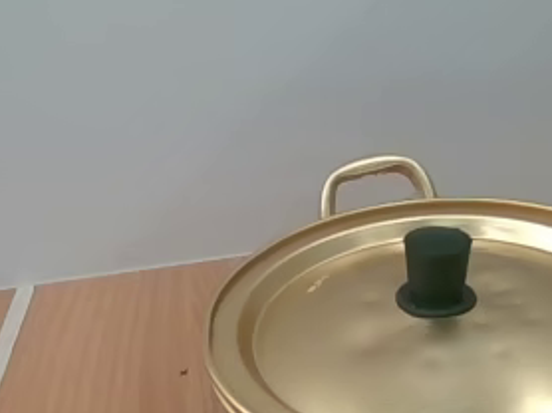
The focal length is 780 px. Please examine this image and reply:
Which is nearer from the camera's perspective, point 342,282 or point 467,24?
point 342,282

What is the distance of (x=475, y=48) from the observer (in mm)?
441

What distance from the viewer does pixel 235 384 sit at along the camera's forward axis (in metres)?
0.25

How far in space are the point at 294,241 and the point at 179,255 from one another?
0.547ft

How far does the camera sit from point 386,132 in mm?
460

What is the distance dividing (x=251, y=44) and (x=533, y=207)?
0.18 meters

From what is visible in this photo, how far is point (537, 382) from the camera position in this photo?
23.4 cm

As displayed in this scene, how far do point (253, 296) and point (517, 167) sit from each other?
240 mm

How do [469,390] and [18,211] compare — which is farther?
[18,211]

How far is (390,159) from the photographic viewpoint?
0.36 m

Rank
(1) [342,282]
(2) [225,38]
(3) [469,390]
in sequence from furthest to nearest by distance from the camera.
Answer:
(2) [225,38] > (1) [342,282] > (3) [469,390]

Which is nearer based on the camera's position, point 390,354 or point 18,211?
point 390,354

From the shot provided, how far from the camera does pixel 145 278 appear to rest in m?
0.47

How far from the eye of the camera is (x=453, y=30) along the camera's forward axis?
0.44 m

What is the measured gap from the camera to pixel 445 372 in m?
0.24

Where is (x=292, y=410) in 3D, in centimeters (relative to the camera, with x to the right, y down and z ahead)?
(0.5, 6.4, 23.9)

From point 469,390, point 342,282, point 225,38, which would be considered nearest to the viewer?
point 469,390

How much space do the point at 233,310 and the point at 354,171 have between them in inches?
4.05

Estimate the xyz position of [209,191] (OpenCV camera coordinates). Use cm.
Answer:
(-4.0, -0.8, 46.8)

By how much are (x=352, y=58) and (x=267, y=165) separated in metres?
0.08

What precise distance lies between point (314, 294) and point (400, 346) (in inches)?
2.12

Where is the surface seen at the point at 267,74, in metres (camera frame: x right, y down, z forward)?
(-0.005, -0.072, 0.439)

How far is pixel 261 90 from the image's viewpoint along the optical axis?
44.3cm
